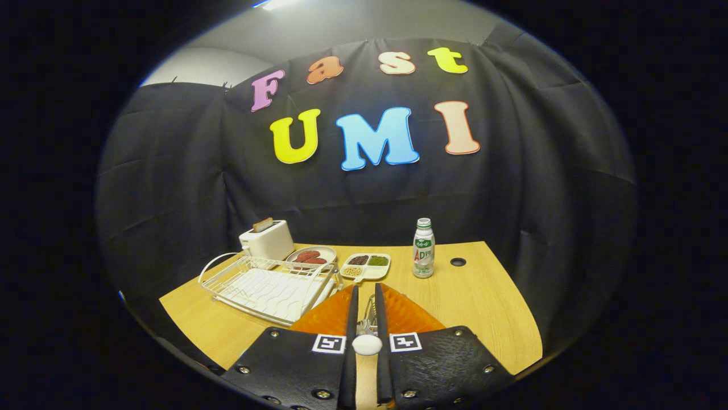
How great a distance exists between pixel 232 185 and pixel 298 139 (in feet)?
1.70

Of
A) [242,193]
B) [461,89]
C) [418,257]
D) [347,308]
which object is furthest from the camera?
[242,193]

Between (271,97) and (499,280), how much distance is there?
1.36 m

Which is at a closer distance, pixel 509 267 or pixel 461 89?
pixel 461 89

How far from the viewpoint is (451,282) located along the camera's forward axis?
456 mm

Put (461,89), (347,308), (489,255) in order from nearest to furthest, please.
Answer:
(347,308), (489,255), (461,89)

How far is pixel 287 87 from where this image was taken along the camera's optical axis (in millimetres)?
713

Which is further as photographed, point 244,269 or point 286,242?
point 286,242

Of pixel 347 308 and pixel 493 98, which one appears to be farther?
pixel 493 98

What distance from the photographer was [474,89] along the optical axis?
0.59 meters

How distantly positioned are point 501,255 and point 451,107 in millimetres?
851

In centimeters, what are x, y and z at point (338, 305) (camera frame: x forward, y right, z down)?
(10.6, -2.0, 7.0)

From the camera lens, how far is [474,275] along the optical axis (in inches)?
17.90

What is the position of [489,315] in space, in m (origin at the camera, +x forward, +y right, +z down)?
(0.287, 0.268, 0.265)

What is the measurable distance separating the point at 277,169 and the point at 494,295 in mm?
1041

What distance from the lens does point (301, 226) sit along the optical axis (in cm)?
89.8

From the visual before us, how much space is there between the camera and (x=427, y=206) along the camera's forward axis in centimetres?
78.3

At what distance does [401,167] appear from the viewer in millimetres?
759

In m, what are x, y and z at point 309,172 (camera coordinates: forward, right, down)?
(0.820, -0.278, -0.214)

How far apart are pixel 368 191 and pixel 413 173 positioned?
0.21 metres

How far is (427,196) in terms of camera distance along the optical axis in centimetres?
77.2

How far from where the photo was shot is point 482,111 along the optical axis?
61.6 cm

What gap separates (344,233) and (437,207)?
17.67 inches
